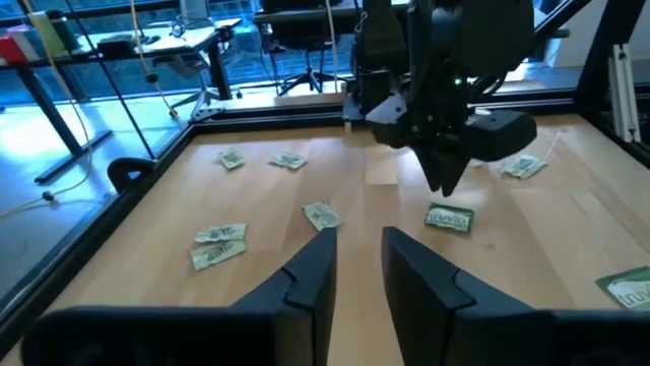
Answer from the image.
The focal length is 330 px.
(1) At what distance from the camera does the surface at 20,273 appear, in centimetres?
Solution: Somewhere near 152.1 cm.
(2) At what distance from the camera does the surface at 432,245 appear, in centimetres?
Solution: Somewhere near 36.7 cm.
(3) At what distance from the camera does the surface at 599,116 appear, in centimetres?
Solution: Somewhere near 54.0 cm.
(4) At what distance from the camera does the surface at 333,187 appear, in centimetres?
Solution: Somewhere near 47.5 cm.
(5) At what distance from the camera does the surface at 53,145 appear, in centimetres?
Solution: Somewhere near 263.1 cm.
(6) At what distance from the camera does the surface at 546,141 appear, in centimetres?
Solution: Somewhere near 51.6 cm.
